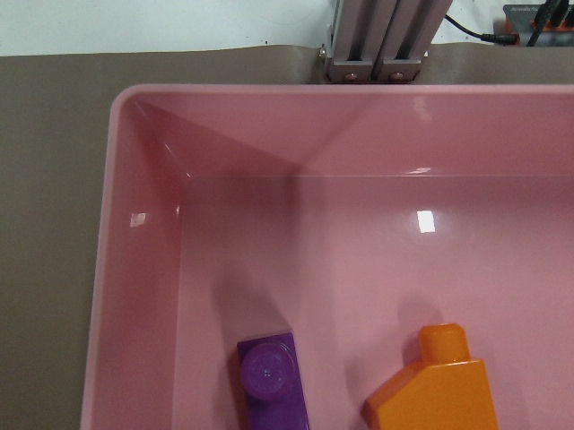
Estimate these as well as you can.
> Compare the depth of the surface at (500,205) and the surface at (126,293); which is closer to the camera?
the surface at (126,293)
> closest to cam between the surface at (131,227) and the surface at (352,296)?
the surface at (131,227)
